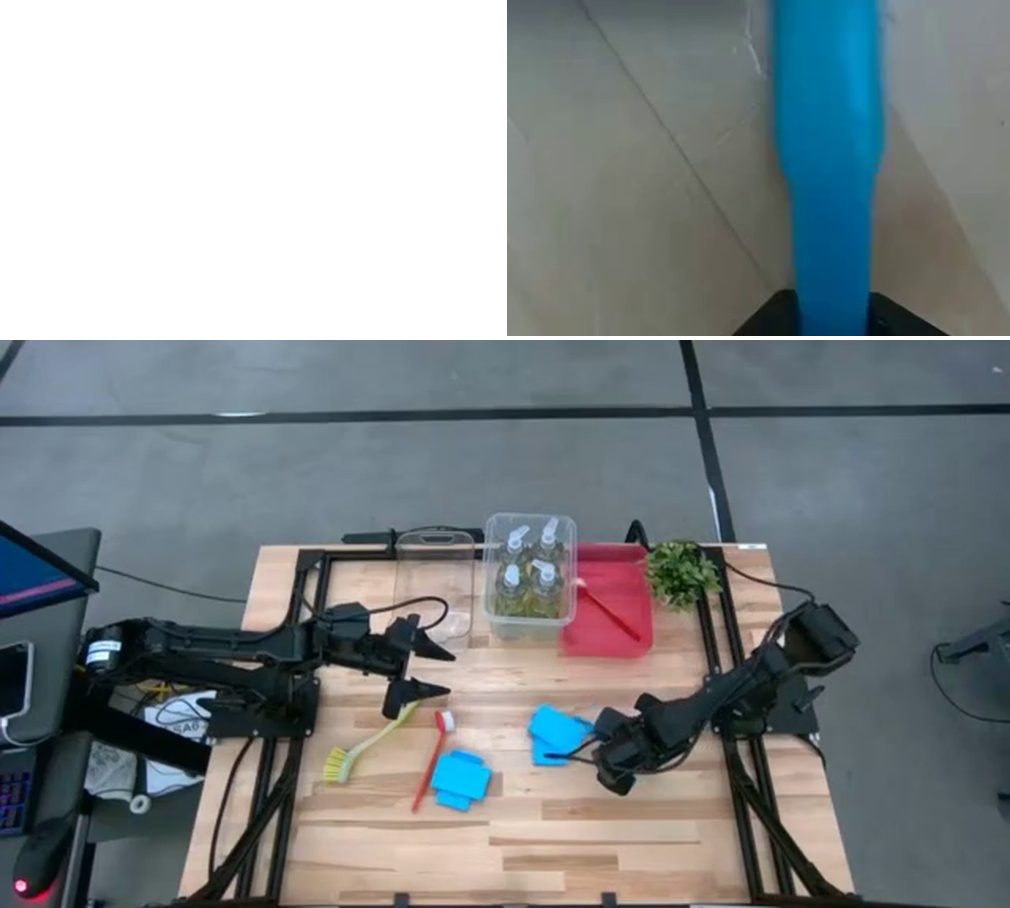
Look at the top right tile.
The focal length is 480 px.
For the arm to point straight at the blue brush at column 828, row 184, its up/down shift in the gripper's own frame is 1.3 inches up.
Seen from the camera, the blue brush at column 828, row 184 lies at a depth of 3.5 inches.
